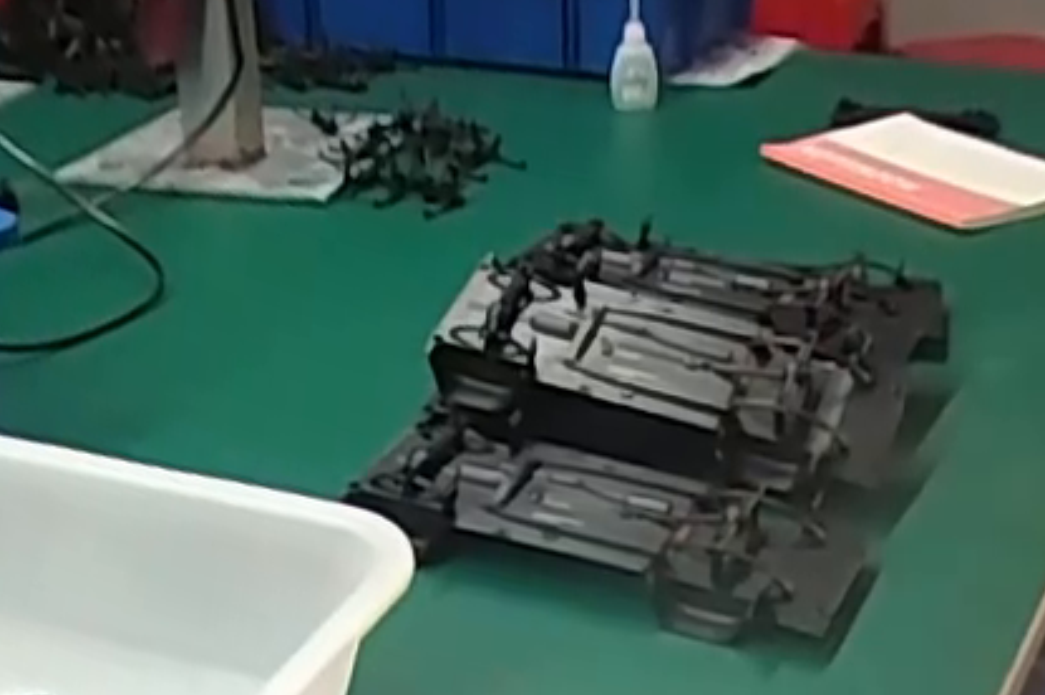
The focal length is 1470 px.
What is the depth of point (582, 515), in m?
0.548
